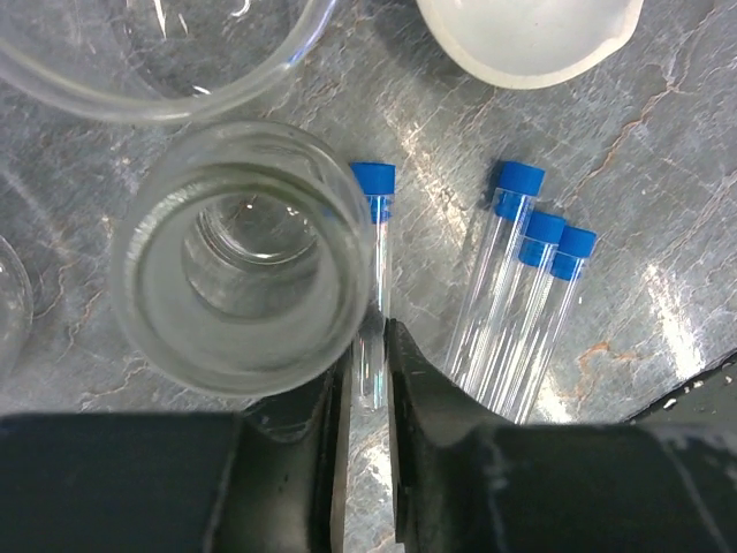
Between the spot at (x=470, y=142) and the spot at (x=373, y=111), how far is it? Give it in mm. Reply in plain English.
distance from the spot at (x=373, y=111) to the spot at (x=470, y=142) is roughly 32 millimetres
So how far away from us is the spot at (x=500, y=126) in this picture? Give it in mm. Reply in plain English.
The spot at (x=500, y=126) is at a depth of 142 millimetres.
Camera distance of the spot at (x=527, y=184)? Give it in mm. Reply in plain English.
The camera's distance to the spot at (x=527, y=184) comes out to 138 millimetres.
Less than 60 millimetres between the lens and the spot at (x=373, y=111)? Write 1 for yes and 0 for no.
0
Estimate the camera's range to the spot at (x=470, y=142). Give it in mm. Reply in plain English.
The range from the camera to the spot at (x=470, y=142) is 141 millimetres.
